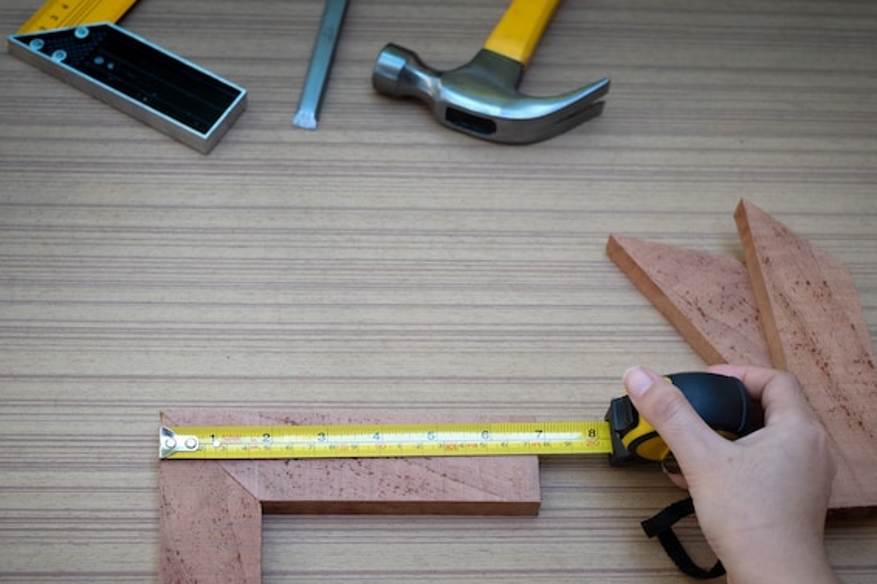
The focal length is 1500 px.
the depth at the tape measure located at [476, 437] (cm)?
Roughly 71.9 cm from the viewpoint.

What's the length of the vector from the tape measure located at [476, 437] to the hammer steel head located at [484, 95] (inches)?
~7.8 in

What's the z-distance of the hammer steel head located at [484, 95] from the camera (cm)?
80.7 cm.

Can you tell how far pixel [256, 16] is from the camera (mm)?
That's 858 mm.

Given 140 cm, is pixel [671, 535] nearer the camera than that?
Yes.

